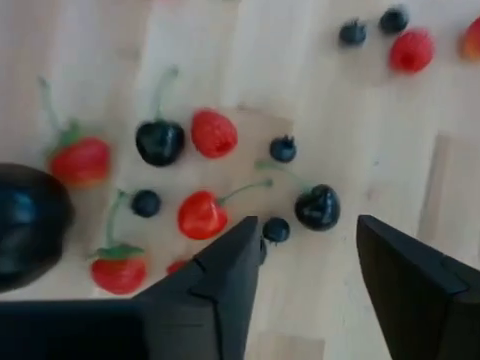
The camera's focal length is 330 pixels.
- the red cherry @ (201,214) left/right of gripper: left
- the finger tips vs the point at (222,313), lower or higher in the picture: higher
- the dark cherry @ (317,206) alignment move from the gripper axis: 7 mm right, 21 mm down
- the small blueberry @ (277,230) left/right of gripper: left
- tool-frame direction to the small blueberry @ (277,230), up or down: down
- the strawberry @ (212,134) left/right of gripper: left
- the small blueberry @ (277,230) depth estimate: 181 mm
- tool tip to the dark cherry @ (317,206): 70 mm
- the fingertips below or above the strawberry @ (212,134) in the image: below
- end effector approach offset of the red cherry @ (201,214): 52 mm
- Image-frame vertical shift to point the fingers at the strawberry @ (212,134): up
